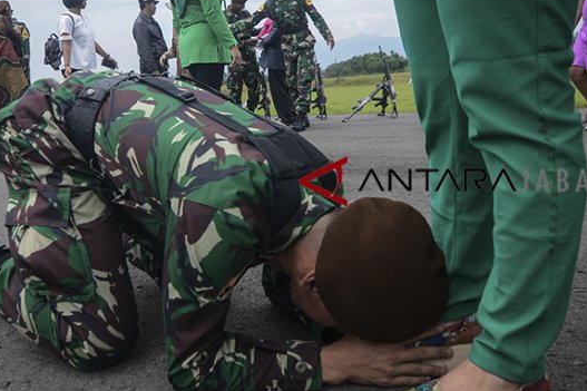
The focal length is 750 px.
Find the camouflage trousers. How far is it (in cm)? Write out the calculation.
Position in the image: (61, 251)
Endpoints: (28, 115), (93, 369)
Size in pixels = √((93 - 28)² + (369 - 115)²) = 262 px
Actual size ≈ 49.5 cm
Depth = focal length × actual size / size in pixels = 750 × 49.5 / 262 = 141.7 cm
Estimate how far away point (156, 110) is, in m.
1.307
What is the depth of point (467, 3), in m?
1.038
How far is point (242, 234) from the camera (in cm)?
114.4
